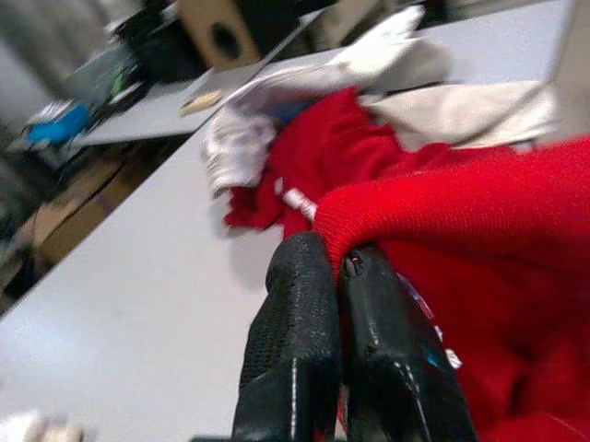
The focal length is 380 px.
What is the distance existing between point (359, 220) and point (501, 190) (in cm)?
3.6

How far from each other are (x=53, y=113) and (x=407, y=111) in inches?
49.55

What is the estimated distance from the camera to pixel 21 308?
2.080ft

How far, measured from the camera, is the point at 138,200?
733 millimetres

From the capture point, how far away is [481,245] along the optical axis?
0.298 ft

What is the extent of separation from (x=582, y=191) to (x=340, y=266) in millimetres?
63

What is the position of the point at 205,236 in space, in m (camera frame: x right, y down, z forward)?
(-0.134, 0.022, 0.548)

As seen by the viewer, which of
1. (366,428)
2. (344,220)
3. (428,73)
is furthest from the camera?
(428,73)

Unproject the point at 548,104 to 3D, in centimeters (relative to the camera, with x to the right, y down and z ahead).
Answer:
(29.1, -13.5, 42.4)

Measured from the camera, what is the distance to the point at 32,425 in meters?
0.398

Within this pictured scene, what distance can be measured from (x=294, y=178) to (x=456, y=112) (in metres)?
0.213

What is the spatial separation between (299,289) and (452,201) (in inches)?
1.75

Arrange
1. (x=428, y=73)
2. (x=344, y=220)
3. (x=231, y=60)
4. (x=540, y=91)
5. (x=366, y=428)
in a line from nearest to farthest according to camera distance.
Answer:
(x=366, y=428) → (x=344, y=220) → (x=540, y=91) → (x=428, y=73) → (x=231, y=60)

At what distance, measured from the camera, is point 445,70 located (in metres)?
0.562

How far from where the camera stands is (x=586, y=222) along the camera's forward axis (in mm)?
90

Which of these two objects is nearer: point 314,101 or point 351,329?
point 351,329

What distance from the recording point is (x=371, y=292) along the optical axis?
0.213 ft

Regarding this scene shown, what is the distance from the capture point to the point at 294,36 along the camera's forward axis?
109.6cm

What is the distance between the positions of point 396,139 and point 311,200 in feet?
0.430

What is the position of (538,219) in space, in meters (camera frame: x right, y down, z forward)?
(0.058, 0.000, 0.088)

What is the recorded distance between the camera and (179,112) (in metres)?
0.988

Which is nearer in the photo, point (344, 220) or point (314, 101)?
point (344, 220)
